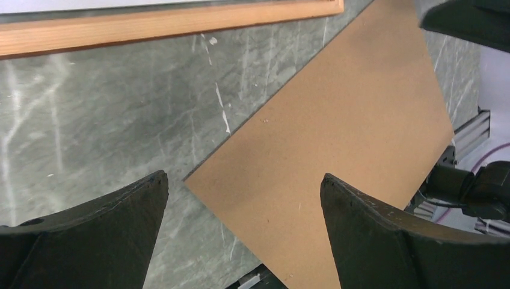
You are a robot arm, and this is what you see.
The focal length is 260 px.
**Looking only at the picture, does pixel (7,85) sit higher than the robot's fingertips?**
yes

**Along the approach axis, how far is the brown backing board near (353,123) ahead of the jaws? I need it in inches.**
6.6 in

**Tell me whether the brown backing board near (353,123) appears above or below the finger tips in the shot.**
above

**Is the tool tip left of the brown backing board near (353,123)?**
yes

